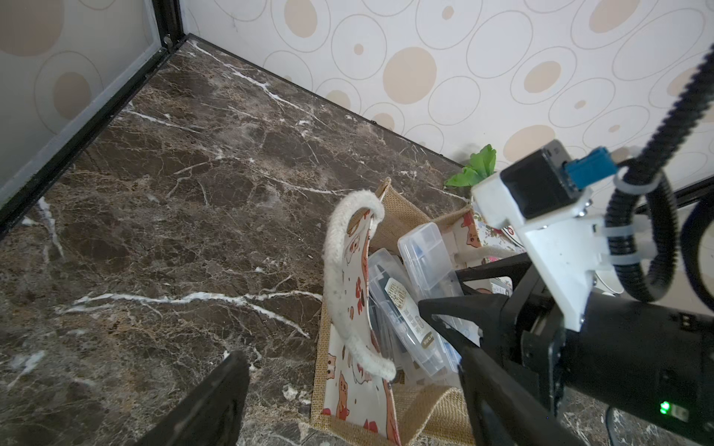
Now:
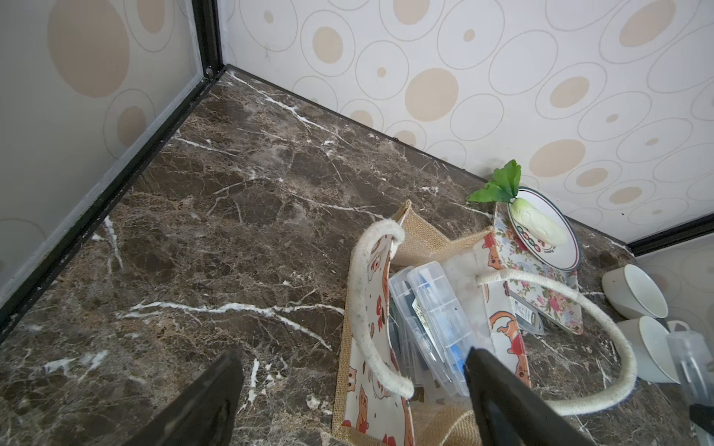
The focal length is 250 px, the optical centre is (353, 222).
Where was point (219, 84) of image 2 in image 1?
[179, 54]
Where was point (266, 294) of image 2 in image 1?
[236, 281]
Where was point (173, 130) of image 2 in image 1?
[126, 103]
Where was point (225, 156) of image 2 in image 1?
[188, 133]
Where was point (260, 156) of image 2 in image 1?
[228, 134]
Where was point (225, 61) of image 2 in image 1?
[186, 30]
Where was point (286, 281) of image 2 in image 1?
[258, 267]
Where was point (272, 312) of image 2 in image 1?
[244, 301]
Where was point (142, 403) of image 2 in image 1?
[91, 407]
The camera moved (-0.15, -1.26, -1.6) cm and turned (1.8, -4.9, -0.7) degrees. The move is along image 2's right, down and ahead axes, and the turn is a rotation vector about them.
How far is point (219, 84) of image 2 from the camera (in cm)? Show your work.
Same point in image 1: (179, 54)
Lens distortion: small, but non-square pixels can throw off triangulation
Depth ≈ 46.1 cm
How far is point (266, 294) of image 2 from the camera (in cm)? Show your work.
Same point in image 1: (236, 281)
Lens distortion: small
Corrected for the turn = (236, 281) rotated by (-1.8, 4.9, 0.7) degrees = (260, 286)
Parallax in y = 286 − 294 = -8 px, too small to triangulate
Depth ≈ 32.5 cm
